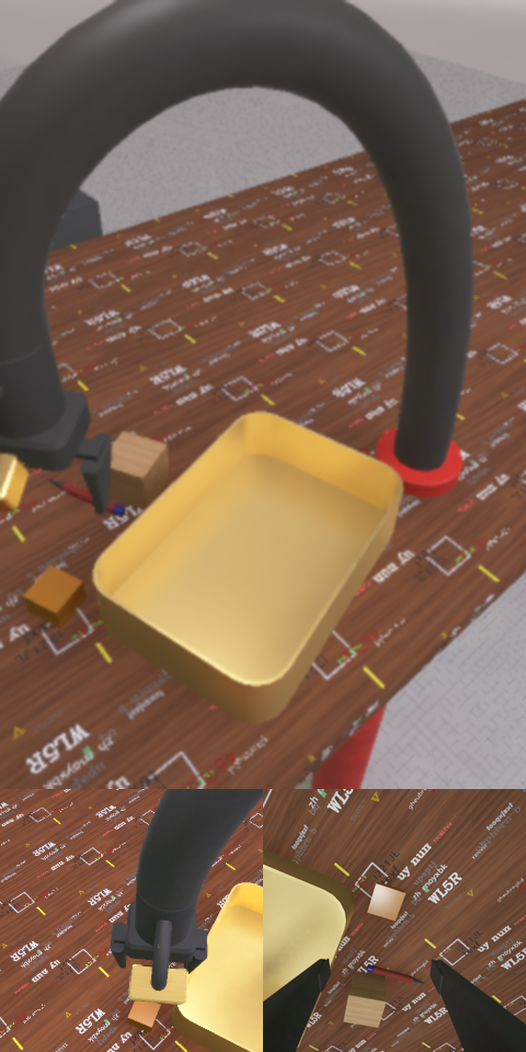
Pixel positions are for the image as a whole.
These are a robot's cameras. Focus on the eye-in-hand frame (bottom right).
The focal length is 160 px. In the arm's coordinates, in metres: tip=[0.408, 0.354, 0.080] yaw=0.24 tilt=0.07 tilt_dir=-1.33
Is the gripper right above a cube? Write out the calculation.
Cube: at (366, 999)
Where the gripper would land: (379, 916)
Offset right in the image ≈ -0.017 m
Offset up in the image ≈ -0.096 m
Image right, in the arm's axes = (cos(yaw), sin(yaw)) = (cos(0.24), sin(0.24)) = (0.971, 0.238)
Image up, in the arm's axes = (-sin(yaw), cos(yaw)) = (-0.238, 0.971)
Move = offset right * image right + offset up * image up = -0.017 * (0.971, 0.238) + (-0.096) * (-0.238, 0.971) = (0.006, -0.097) m
New position = tip + move = (0.408, 0.354) + (0.006, -0.097) = (0.414, 0.257) m
Length of the move = sqrt(0.006^2 + (-0.097)^2) = 0.097 m
Lined up (within 0.02 m)? 0.097 >= 0.02, so no
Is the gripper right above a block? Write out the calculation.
Block: at (386, 901)
Where the gripper would land: (379, 916)
Offset right in the image ≈ 0.006 m
Offset up in the image ≈ 0.026 m
Image right, in the arm's axes = (cos(yaw), sin(yaw)) = (cos(0.24), sin(0.24)) = (0.971, 0.238)
Image up, in the arm's axes = (-sin(yaw), cos(yaw)) = (-0.238, 0.971)
Move = offset right * image right + offset up * image up = 0.006 * (0.971, 0.238) + 0.026 * (-0.238, 0.971) = (0.000, 0.027) m
New position = tip + move = (0.408, 0.354) + (0.000, 0.027) = (0.408, 0.381) m
Length of the move = sqrt(0.000^2 + 0.027^2) = 0.027 m
Lined up (within 0.02 m)? 0.027 >= 0.02, so no
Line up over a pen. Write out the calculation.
Pen: at (392, 974)
Where the gripper would land: (379, 916)
Offset right in the image ≈ 0.018 m
Offset up in the image ≈ -0.089 m
Image right, in the arm's axes = (cos(yaw), sin(yaw)) = (cos(0.24), sin(0.24)) = (0.971, 0.238)
Image up, in the arm's axes = (-sin(yaw), cos(yaw)) = (-0.238, 0.971)
Move = offset right * image right + offset up * image up = 0.018 * (0.971, 0.238) + (-0.089) * (-0.238, 0.971) = (0.039, -0.082) m
New position = tip + move = (0.408, 0.354) + (0.039, -0.082) = (0.447, 0.272) m
Length of the move = sqrt(0.039^2 + (-0.082)^2) = 0.091 m
Already lined up (within 0.02 m)? 0.091 >= 0.02, so no
